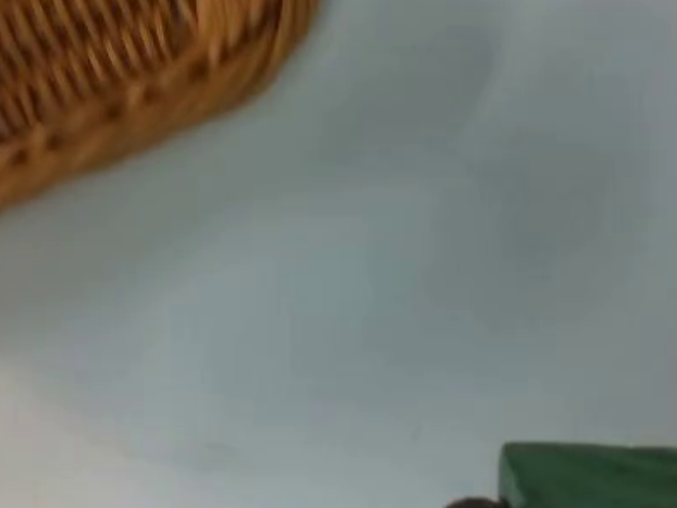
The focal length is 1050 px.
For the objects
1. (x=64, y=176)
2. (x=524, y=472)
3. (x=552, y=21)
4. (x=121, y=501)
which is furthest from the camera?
(x=552, y=21)

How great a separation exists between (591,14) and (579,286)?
81mm

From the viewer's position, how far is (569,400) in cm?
29.6

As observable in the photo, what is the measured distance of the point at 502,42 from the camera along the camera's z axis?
12.35 inches

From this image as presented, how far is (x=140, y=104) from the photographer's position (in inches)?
9.51

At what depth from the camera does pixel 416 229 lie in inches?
12.01

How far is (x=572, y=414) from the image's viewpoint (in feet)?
0.970

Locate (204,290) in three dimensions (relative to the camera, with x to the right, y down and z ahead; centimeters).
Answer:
(-3.9, 1.0, 30.3)

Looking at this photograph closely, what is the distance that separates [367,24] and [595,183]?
82mm

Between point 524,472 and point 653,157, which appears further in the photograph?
point 653,157

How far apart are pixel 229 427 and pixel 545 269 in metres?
0.101

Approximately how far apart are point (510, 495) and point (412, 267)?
18.1cm

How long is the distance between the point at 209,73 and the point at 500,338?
4.55 inches

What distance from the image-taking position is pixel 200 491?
294 millimetres

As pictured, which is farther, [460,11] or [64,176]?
[460,11]

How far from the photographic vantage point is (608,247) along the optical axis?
30.3 cm

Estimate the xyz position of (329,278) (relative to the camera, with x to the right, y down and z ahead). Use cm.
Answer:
(-0.2, 0.7, 30.3)

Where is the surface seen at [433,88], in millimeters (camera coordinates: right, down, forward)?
(28, -49, 312)

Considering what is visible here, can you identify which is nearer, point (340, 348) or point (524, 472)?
point (524, 472)

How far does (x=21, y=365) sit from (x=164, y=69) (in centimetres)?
10.7

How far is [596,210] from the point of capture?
1.001ft

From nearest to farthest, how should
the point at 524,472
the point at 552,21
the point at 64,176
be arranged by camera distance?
the point at 524,472, the point at 64,176, the point at 552,21

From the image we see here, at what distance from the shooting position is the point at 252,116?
311mm
